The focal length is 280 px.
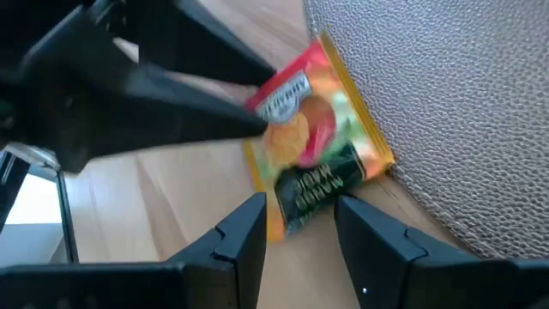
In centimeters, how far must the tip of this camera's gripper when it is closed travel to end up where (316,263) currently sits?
2.6

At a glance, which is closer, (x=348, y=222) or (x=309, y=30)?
(x=348, y=222)

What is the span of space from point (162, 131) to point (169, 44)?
0.05 meters

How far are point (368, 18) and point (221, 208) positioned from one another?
0.12m

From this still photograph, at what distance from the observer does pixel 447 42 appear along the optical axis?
0.332ft

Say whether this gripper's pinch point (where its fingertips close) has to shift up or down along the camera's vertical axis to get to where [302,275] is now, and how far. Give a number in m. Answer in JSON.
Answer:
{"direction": "down", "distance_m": 0.031}

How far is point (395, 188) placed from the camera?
0.10 m

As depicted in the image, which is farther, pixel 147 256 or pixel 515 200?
pixel 147 256

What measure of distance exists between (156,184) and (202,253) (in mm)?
153

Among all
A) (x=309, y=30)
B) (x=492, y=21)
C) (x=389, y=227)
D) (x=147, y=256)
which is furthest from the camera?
(x=147, y=256)

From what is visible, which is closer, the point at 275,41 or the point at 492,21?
the point at 492,21

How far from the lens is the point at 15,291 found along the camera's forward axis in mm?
34

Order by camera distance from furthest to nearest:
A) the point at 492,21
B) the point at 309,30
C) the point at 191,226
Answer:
the point at 191,226 > the point at 309,30 > the point at 492,21

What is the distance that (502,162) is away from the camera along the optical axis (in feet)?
0.28

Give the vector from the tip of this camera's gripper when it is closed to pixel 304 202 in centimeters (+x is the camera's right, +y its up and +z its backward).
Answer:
(0.0, -0.1, -0.6)

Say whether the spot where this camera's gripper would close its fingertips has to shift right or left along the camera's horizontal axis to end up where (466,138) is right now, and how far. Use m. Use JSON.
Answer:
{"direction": "right", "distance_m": 0.052}

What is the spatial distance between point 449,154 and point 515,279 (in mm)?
66

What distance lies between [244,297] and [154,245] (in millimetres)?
140

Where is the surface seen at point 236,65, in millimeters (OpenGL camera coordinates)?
(-22, 45, -139)

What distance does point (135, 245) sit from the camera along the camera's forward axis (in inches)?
7.72

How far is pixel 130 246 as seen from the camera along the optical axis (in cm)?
19.9

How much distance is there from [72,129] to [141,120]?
0.87 inches

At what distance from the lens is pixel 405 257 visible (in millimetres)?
60

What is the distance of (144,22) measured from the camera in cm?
12.6

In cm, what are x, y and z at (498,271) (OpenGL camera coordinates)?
(3.0, -1.6, -3.7)

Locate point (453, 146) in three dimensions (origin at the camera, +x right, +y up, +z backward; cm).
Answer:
(5.9, 0.3, -9.4)

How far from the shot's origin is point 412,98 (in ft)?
0.34
